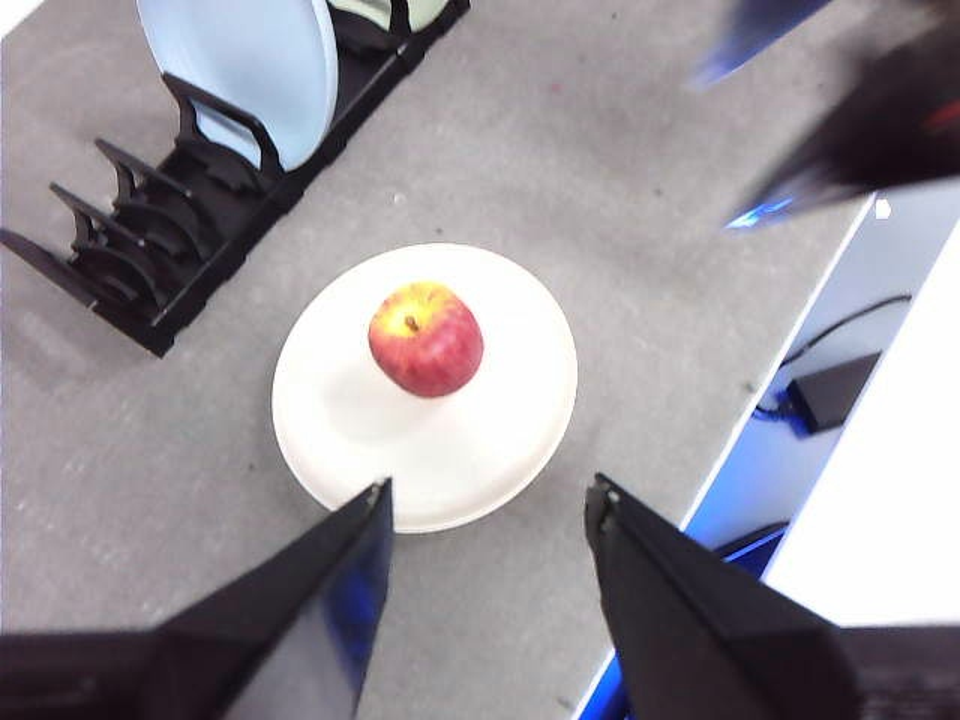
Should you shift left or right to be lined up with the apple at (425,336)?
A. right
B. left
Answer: B
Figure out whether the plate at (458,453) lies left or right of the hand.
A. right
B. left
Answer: B
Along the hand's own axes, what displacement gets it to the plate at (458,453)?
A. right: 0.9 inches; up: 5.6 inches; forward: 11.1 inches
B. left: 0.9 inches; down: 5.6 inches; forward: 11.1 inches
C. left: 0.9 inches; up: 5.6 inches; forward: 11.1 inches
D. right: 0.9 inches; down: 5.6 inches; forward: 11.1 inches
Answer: B
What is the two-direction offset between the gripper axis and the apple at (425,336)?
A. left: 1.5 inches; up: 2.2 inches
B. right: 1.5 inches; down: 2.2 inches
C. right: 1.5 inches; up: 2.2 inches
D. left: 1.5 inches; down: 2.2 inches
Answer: D
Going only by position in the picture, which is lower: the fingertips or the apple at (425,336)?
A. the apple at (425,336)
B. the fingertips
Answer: B
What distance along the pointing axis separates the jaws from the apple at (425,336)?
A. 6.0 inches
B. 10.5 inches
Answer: B
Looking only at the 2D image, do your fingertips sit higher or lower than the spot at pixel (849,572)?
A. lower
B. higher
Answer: B
